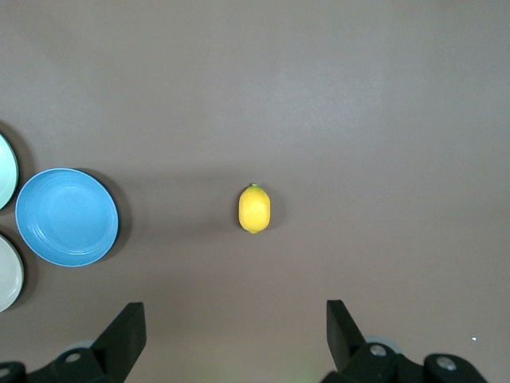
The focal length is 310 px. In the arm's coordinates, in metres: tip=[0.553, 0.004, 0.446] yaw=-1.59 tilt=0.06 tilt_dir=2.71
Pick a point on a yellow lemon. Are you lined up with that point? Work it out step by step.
Yellow lemon: at (253, 201)
Where the gripper would land: (254, 185)
Offset right in the image ≈ -0.001 m
Offset up in the image ≈ -0.024 m
Image right, in the arm's axes = (cos(yaw), sin(yaw)) = (cos(-1.59), sin(-1.59)) = (-0.019, -1.000)
Image up, in the arm's axes = (-sin(yaw), cos(yaw)) = (1.000, -0.019)
Move = offset right × image right + offset up × image up = -0.001 × (-0.019, -1.000) + (-0.024) × (1.000, -0.019) = (-0.024, 0.001) m
Target = tip + move = (0.553, 0.004) + (-0.024, 0.001) = (0.529, 0.005) m
Distance to move = √((-0.024)² + 0.001²) = 0.024 m
Lined up (within 0.02 m)? 0.024 ≥ 0.02, so no
